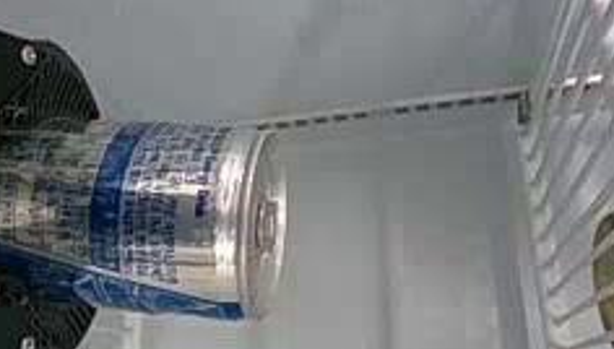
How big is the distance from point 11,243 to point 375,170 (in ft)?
1.00

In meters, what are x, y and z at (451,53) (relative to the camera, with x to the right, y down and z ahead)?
(0.083, -0.070, 0.334)

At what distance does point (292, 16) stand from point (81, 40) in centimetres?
11.7

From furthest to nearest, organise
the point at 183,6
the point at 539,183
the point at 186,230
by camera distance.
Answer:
the point at 539,183 → the point at 183,6 → the point at 186,230

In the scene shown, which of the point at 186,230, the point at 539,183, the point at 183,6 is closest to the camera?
the point at 186,230

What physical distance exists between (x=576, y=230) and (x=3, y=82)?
0.803 ft

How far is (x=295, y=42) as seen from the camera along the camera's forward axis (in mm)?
320

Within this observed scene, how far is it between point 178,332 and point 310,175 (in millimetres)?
153

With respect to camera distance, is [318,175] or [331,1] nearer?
[331,1]

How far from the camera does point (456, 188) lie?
404 millimetres

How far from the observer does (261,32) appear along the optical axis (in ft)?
1.02

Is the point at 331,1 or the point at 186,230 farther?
the point at 331,1

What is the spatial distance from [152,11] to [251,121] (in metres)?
0.13

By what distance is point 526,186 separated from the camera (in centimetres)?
36.6

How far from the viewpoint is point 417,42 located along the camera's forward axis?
324 millimetres

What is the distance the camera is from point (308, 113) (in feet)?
1.30

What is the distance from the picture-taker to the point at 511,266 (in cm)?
38.1

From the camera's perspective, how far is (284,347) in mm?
393

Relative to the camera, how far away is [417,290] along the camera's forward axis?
38.8 cm

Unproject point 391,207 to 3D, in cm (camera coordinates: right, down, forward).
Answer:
(6.0, 2.4, 40.9)

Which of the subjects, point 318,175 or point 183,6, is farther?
point 318,175

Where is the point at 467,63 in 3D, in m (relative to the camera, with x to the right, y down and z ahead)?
(0.095, -0.066, 0.345)

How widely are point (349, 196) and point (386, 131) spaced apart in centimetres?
5.4
